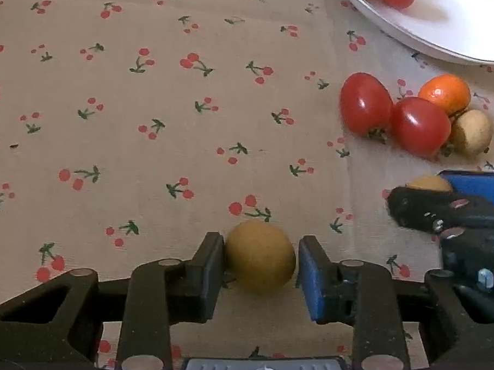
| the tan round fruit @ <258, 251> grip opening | 1.0 in |
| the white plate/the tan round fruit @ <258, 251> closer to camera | the tan round fruit |
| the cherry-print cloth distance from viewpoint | 8.2 in |
